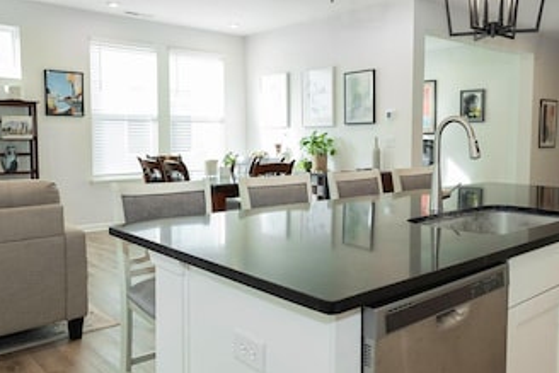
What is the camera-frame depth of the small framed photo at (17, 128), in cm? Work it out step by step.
Opposite edges: (0, 127), (34, 127)
Physical size parallel to the image plane ≈ 38.7 cm
Size in pixels = 34 − 0 = 34 px
Focal length ≈ 500 px
Depth = focal length × physical size ÷ size in pixels = 500 × 38.7 ÷ 34 = 569.1 cm
